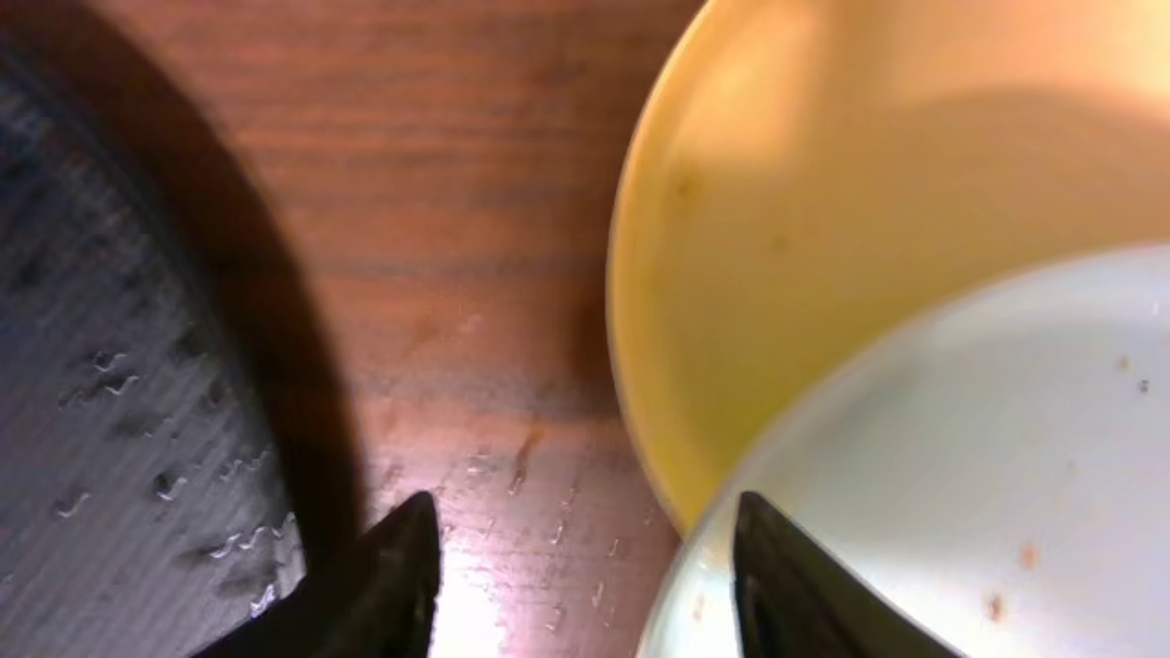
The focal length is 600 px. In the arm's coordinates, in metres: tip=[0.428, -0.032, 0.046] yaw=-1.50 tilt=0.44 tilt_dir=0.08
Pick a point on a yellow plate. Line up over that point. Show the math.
Yellow plate: at (896, 147)
Spot straight below the gripper: (581, 464)
Gap right in the picture ≈ 0.079 m
Gap up in the picture ≈ 0.081 m
Picture right, in the arm's axes = (cos(yaw), sin(yaw)) = (cos(-1.50), sin(-1.50)) = (0.071, -0.997)
Picture up, in the arm's axes = (-sin(yaw), cos(yaw)) = (0.997, 0.071)
Move = gap right × picture right + gap up × picture up = 0.079 × (0.071, -0.997) + 0.081 × (0.997, 0.071) = (0.086, -0.073) m
Goal = tip + move = (0.428, -0.032) + (0.086, -0.073) = (0.514, -0.105) m
Distance to move = √(0.086² + (-0.073)²) = 0.113 m
Lined up before moving (within 0.02 m)? 0.113 ≥ 0.02, so no
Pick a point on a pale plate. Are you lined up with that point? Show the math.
Pale plate: at (964, 463)
Spot straight below the gripper: (581, 464)
Gap right in the picture ≈ 0.092 m
Gap up in the picture ≈ 0.003 m
Picture right, in the arm's axes = (cos(yaw), sin(yaw)) = (cos(-1.50), sin(-1.50)) = (0.071, -0.997)
Picture up, in the arm's axes = (-sin(yaw), cos(yaw)) = (0.997, 0.071)
Move = gap right × picture right + gap up × picture up = 0.092 × (0.071, -0.997) + 0.003 × (0.997, 0.071) = (0.010, -0.092) m
Goal = tip + move = (0.428, -0.032) + (0.010, -0.092) = (0.438, -0.124) m
Distance to move = √(0.010² + (-0.092)²) = 0.093 m
Lined up (within 0.02 m)? 0.093 ≥ 0.02, so no
